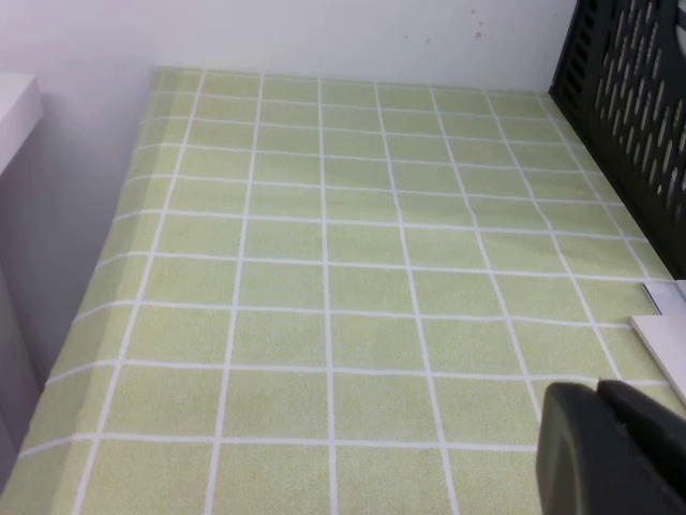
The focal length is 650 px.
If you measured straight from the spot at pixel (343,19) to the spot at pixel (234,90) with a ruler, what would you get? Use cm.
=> About 10.6 centimeters apart.
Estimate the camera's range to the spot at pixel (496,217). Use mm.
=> About 415 millimeters from the camera.
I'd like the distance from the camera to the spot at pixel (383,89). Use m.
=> I'd say 0.552 meters.
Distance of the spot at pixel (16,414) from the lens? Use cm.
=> Roughly 69.1 centimeters from the viewpoint.
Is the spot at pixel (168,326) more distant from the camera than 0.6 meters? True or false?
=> false
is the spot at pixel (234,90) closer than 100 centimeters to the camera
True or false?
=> true
